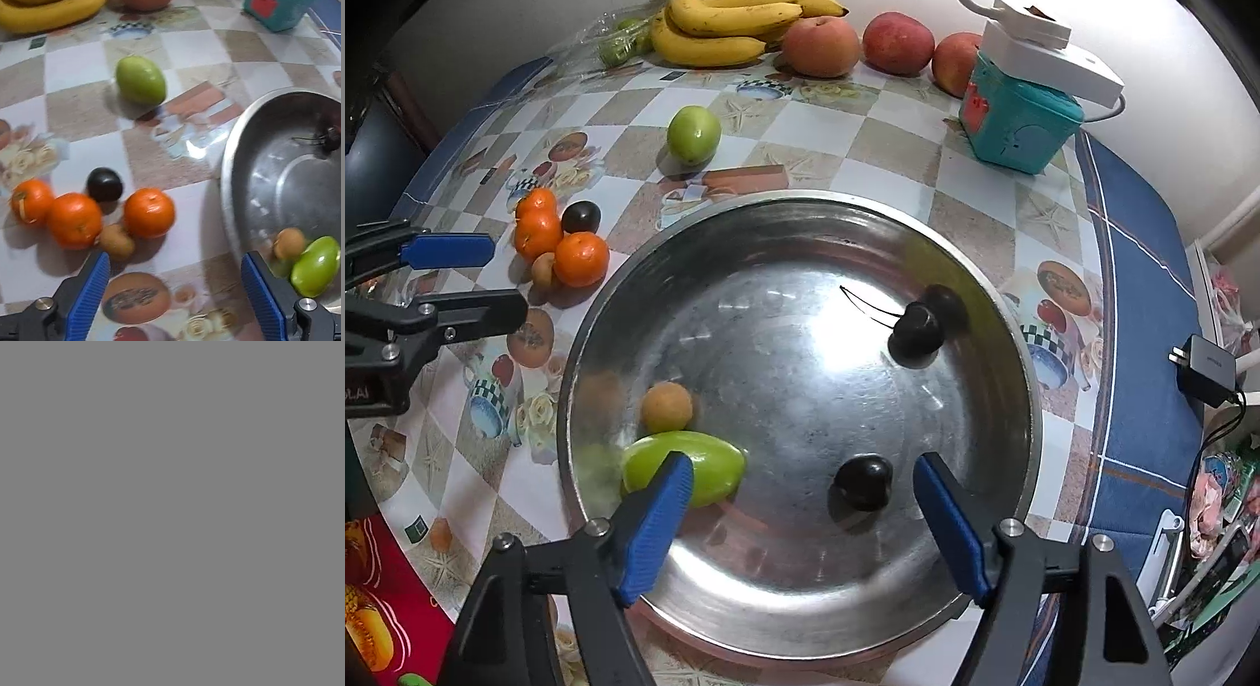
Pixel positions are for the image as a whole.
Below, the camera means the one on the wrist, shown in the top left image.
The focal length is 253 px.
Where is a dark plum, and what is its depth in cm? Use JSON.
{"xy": [104, 183], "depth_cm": 17.7}
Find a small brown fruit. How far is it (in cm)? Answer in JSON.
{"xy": [119, 239], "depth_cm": 16.8}
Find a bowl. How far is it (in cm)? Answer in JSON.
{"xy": [251, 128], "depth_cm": 20.0}
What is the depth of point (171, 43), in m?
0.253
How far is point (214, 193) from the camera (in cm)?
20.8
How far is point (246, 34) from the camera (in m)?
0.275
